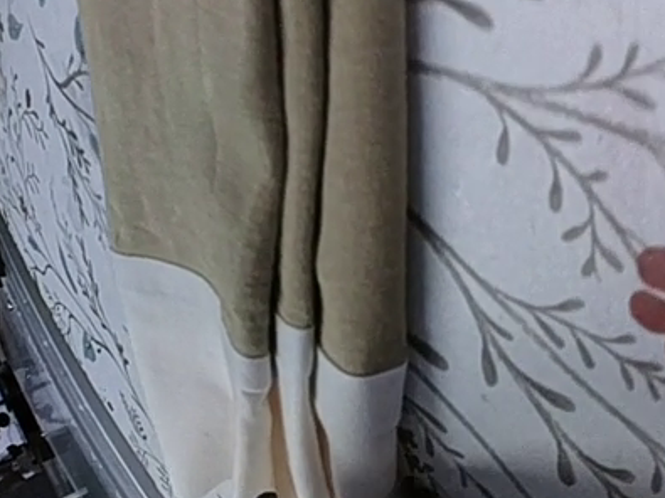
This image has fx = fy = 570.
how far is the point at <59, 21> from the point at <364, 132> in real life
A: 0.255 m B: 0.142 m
B
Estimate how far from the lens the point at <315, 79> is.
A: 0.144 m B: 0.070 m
B
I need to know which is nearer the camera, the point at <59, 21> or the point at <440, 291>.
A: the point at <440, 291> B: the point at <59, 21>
A
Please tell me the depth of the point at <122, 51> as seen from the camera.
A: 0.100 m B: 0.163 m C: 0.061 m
A
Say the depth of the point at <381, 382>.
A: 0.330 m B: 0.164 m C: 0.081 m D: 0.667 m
C
